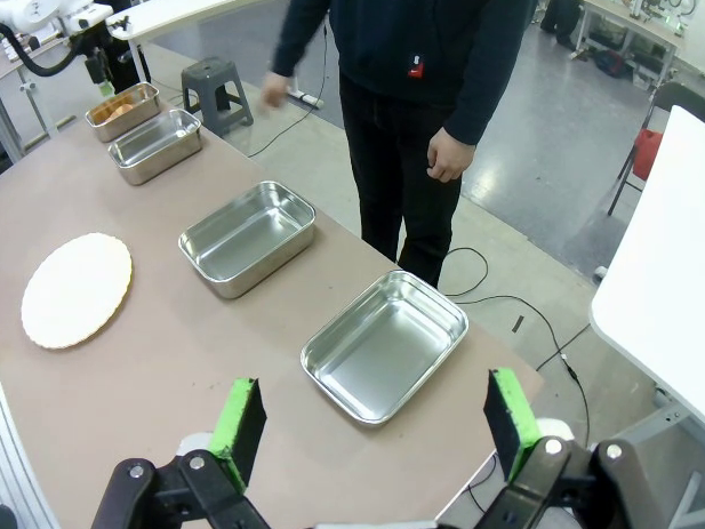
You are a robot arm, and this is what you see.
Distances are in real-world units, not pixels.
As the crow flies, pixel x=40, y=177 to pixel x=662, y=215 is 1.40 metres.
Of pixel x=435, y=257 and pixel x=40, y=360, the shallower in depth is pixel x=40, y=360.
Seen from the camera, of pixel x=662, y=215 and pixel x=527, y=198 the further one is pixel x=527, y=198.
